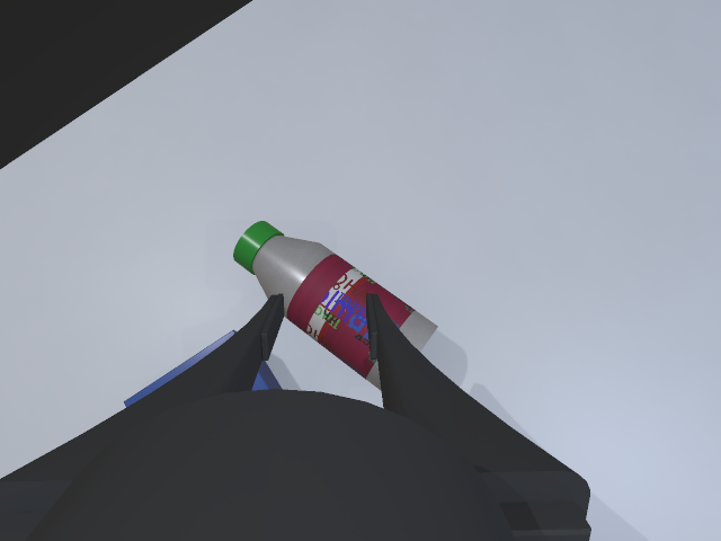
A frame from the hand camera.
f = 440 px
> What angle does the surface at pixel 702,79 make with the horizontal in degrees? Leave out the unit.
0
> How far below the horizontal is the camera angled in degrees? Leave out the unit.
71
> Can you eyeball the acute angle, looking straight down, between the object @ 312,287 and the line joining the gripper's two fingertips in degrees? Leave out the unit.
38
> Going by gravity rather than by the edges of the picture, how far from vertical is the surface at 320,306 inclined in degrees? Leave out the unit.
67
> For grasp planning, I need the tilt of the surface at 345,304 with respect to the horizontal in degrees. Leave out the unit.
2
